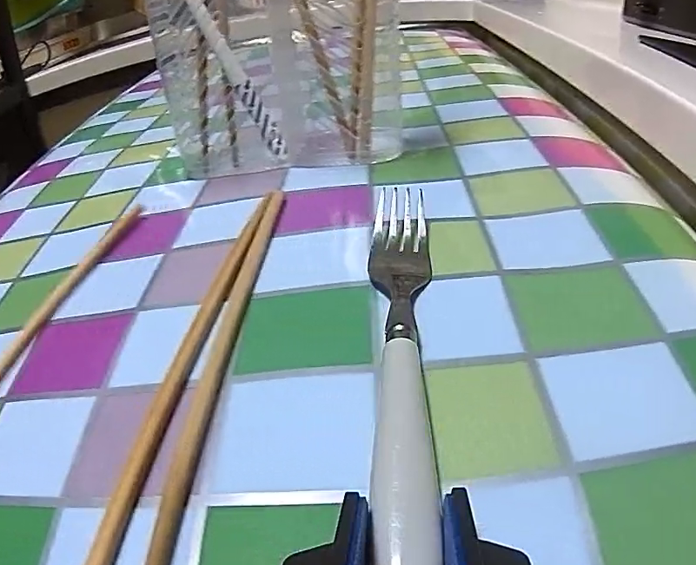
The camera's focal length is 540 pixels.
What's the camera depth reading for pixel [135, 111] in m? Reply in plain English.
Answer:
The z-distance from the camera to pixel [135, 111] is 0.535 m.
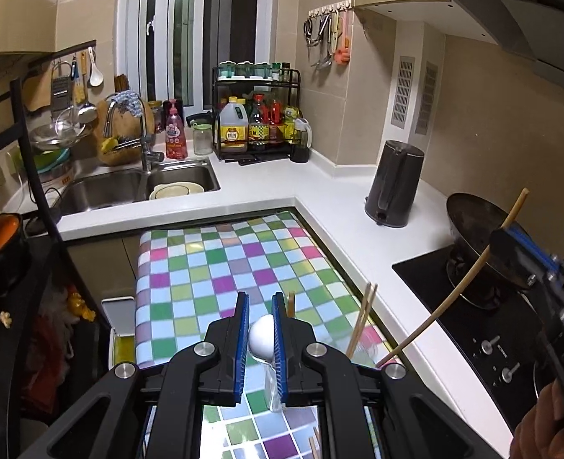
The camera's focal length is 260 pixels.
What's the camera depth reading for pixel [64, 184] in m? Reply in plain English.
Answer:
The z-distance from the camera to pixel [64, 184] is 0.838 m.
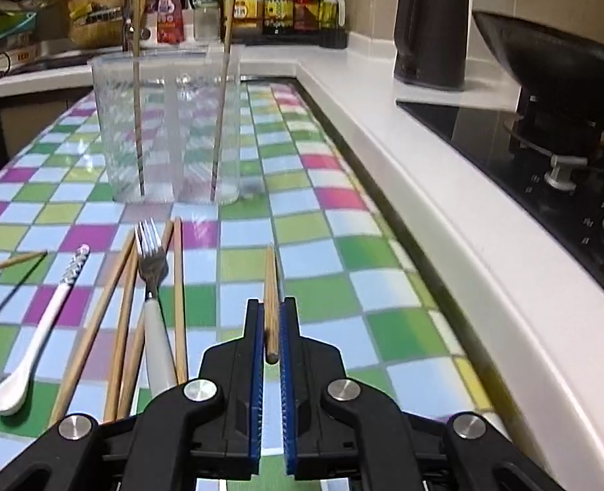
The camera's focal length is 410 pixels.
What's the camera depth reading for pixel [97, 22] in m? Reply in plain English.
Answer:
The z-distance from the camera to pixel [97, 22] is 1.109 m.
